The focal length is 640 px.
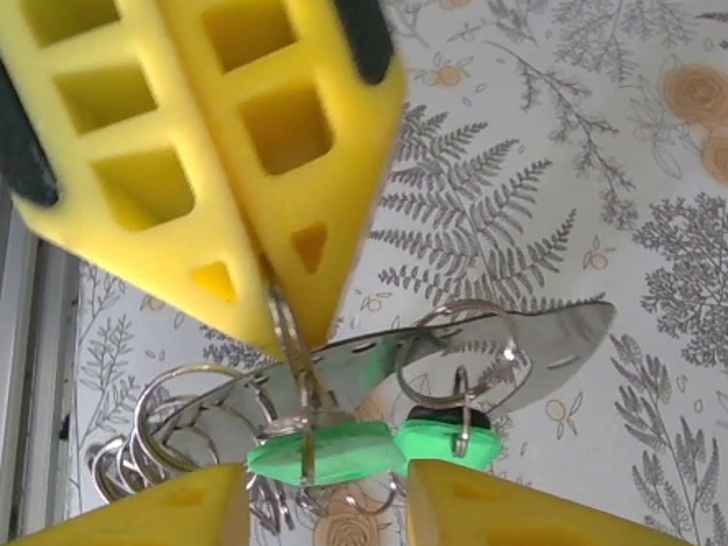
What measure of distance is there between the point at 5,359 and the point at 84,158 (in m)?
0.250

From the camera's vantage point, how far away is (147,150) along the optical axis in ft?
0.249

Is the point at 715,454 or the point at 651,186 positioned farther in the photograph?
the point at 651,186

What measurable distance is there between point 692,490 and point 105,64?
0.268 m

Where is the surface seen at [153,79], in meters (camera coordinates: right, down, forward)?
(-0.025, -0.023, 0.074)

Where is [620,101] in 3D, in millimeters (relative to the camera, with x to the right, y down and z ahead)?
(133, -89, 338)

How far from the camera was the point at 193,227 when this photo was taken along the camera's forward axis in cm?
7.8

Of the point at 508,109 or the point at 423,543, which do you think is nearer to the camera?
the point at 423,543

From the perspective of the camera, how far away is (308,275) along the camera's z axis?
0.273ft

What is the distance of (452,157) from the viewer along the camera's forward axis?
1.063ft

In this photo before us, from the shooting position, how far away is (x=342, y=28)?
7.8 centimetres

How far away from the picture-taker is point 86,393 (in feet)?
0.895

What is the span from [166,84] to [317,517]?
0.216m

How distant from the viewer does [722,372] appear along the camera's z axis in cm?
28.0

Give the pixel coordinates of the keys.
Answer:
(340, 454)

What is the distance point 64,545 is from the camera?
6.8 cm

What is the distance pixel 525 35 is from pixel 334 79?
1.027 feet
